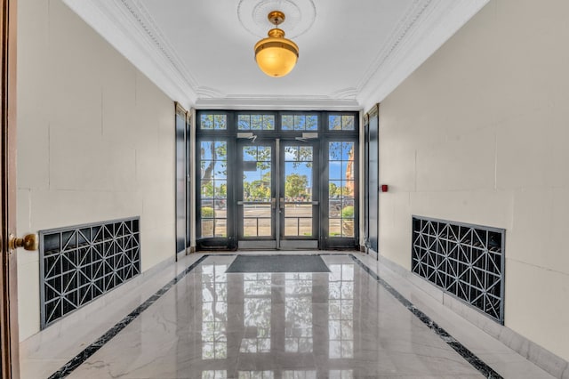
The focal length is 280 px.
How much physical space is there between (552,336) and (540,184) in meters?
0.96

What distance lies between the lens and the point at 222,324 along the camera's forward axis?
2.37 m

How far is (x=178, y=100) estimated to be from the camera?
4547mm

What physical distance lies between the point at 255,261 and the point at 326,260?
1186 mm

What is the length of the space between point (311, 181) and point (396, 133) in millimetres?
2004

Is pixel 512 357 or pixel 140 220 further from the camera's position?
pixel 140 220

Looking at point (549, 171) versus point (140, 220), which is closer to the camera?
point (549, 171)

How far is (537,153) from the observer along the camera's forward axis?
1824 mm

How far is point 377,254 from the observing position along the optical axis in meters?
4.55

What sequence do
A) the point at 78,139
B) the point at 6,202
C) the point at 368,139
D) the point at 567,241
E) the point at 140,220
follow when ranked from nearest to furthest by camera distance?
the point at 6,202 < the point at 567,241 < the point at 78,139 < the point at 140,220 < the point at 368,139

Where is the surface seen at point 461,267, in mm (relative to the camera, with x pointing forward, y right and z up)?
(2574, 1653, -725)

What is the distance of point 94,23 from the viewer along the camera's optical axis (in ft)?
8.48

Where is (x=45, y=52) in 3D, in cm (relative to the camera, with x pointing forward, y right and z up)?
(209, -181, 103)

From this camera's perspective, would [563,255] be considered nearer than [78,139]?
Yes

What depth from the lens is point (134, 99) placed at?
329 centimetres

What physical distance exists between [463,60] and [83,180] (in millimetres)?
3626

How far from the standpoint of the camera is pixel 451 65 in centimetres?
271

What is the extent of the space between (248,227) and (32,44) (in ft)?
13.4

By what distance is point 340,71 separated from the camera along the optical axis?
409 centimetres

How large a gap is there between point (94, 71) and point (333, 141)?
156 inches

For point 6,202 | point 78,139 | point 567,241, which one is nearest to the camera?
point 6,202

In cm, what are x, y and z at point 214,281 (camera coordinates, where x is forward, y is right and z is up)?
(351, -89, -117)

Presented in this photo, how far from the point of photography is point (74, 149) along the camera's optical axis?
2377 millimetres
